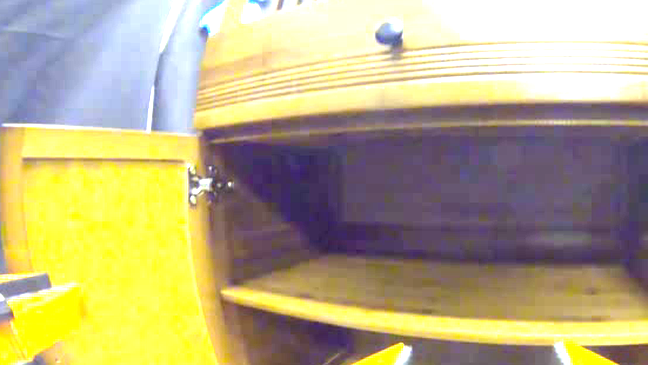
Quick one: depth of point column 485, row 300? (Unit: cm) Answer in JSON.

{"result_cm": 36.6}

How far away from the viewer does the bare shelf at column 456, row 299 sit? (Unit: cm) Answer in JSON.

{"result_cm": 38.3}

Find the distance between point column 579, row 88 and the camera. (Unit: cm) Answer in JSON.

{"result_cm": 23.0}

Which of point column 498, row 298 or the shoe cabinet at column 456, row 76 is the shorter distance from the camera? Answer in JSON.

{"result": "shoe cabinet at column 456, row 76"}

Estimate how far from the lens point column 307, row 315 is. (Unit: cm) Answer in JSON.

{"result_cm": 38.8}

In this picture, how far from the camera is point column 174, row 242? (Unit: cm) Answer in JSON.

{"result_cm": 43.0}

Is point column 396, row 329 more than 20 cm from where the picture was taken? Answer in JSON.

{"result": true}

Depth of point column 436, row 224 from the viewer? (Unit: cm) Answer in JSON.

{"result_cm": 59.9}

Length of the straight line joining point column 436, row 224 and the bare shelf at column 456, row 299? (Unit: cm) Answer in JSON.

{"result_cm": 23.1}

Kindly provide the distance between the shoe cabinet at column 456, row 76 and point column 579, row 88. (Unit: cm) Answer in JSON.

{"result_cm": 10.2}

